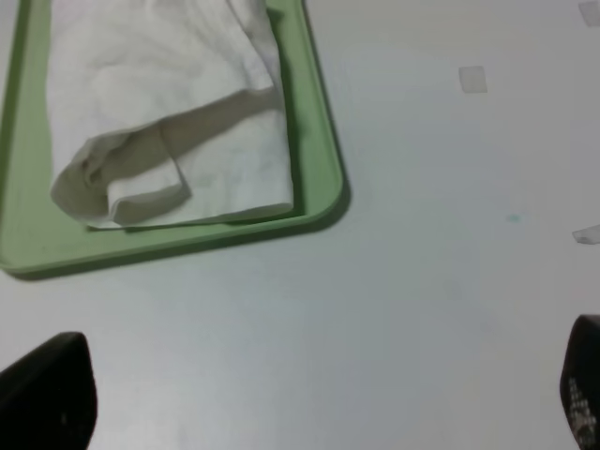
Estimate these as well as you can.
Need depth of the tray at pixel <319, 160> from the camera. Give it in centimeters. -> Roughly 44.1 cm.
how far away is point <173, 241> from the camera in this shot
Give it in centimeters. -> Somewhere near 40.8 cm.
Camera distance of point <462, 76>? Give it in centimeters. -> I'd say 47.6 cm.
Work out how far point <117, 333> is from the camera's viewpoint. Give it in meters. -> Estimated at 0.383 m.
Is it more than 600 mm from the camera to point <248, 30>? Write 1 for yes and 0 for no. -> 0
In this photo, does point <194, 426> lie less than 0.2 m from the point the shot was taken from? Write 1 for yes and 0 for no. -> 0
